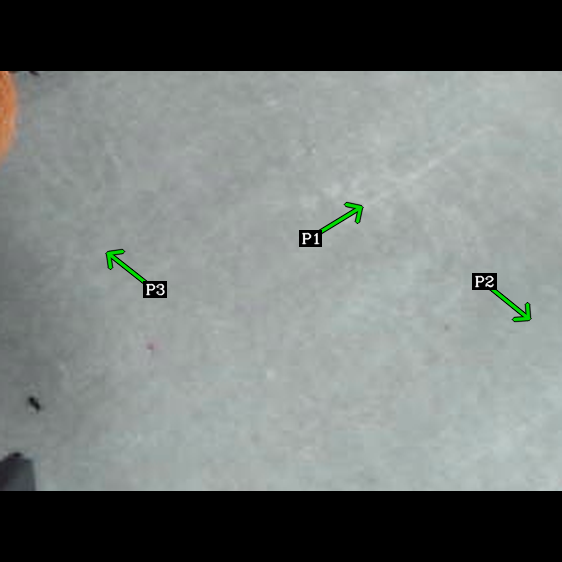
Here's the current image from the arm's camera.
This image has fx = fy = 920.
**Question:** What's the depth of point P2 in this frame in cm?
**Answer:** 39.4 centimeters.

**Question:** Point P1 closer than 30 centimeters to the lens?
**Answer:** No.

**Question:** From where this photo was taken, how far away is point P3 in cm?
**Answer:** 32.7 centimeters.

